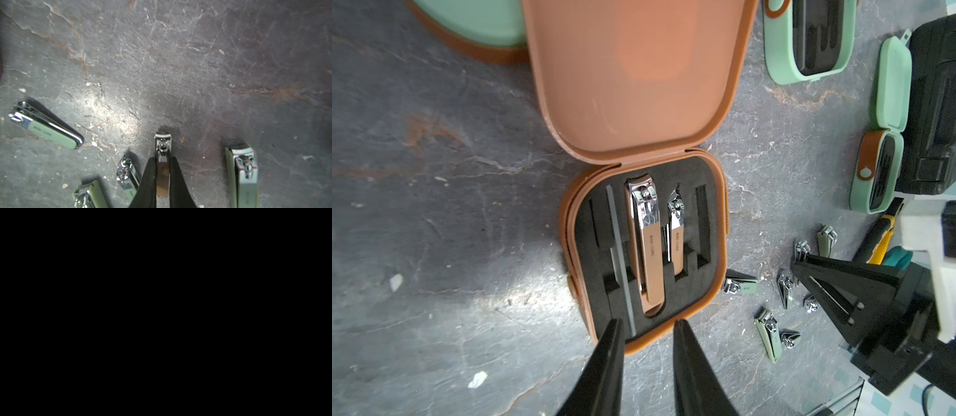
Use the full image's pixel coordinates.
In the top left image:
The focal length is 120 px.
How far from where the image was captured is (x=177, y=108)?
93mm

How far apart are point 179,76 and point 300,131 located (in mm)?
103

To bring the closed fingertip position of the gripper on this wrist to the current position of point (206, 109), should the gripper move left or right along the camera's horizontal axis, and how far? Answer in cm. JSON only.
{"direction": "right", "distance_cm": 3.4}

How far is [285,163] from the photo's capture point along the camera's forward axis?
0.096 m

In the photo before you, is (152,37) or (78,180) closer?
(152,37)

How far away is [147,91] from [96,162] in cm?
7.8

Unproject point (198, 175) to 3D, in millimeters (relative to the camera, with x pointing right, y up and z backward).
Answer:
(31, -61, -102)

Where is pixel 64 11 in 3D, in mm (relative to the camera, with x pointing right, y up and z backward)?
(-73, 61, -86)

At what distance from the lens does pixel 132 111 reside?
96 millimetres

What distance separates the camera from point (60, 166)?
10.9 cm

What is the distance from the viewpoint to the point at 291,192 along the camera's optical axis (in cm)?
10.0

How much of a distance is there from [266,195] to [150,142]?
111 mm

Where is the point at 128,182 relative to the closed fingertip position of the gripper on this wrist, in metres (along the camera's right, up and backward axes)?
(-0.030, -0.013, -0.003)

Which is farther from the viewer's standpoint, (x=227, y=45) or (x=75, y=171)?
(x=75, y=171)

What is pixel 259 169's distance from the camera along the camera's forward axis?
9.8cm

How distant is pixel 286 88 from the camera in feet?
0.283

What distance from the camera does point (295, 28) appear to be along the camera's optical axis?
7.9 cm

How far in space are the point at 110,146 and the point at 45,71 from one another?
7.8 centimetres

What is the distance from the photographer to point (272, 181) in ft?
0.327

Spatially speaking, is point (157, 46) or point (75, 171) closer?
point (157, 46)

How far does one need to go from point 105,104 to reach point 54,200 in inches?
4.34

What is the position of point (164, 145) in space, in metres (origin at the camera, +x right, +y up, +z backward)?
(0.000, -0.032, -0.091)

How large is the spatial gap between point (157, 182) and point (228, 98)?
0.274 feet

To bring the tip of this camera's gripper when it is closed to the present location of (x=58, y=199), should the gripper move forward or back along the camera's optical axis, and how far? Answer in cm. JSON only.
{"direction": "forward", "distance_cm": 2.0}

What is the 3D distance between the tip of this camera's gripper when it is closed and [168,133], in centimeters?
2.6
